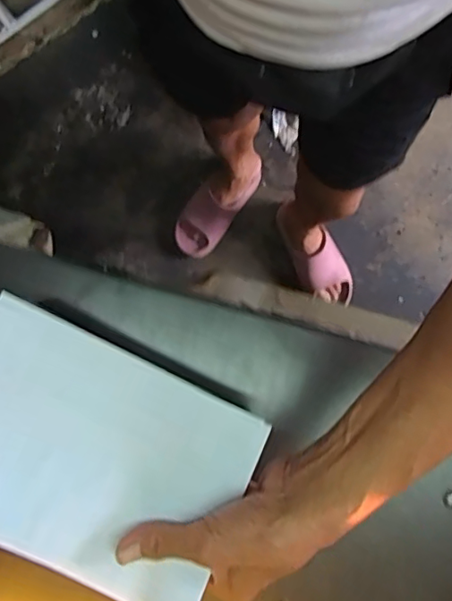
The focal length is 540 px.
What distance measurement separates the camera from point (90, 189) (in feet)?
4.501

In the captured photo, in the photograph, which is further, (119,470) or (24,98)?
(24,98)

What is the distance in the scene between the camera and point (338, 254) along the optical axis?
4.311 ft

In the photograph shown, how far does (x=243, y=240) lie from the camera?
1381 millimetres

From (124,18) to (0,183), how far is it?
1.878 feet

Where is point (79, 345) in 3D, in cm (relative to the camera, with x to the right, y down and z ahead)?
(-11.2, 3.2, 41.4)

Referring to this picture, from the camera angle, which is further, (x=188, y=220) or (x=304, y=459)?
(x=188, y=220)

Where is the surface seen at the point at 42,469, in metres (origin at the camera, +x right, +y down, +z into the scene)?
(-0.129, 0.114, 0.395)

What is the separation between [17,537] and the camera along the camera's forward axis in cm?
37.7

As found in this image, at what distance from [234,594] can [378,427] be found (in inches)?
5.88

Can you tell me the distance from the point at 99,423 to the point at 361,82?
0.367 meters

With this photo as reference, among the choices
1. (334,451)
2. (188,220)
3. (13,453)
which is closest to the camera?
(334,451)

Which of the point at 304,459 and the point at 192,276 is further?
the point at 192,276

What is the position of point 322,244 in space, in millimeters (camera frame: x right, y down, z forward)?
(231, -141, 1294)

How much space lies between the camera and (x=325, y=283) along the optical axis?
131.4 centimetres

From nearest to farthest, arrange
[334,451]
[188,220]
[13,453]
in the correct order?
[334,451] → [13,453] → [188,220]

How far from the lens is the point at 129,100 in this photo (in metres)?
1.382

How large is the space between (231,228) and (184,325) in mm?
930

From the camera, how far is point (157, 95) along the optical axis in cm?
137.4

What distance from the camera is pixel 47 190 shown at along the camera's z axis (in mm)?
1369

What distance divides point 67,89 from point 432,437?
1.366 m

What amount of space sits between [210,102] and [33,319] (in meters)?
0.578

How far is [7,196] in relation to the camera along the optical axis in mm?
1371
